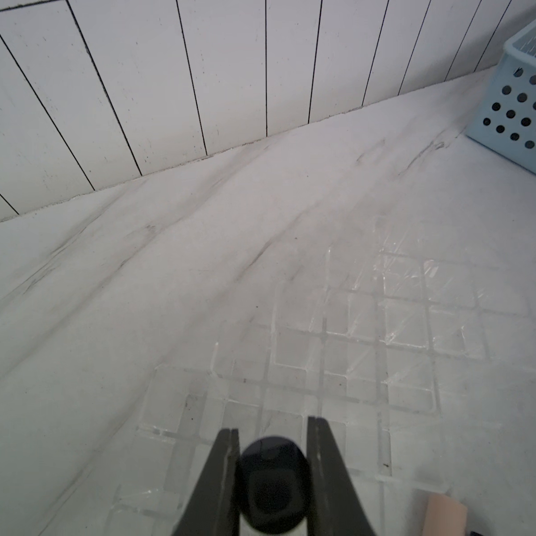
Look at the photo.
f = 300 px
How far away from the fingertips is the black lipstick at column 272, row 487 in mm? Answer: 23 millimetres
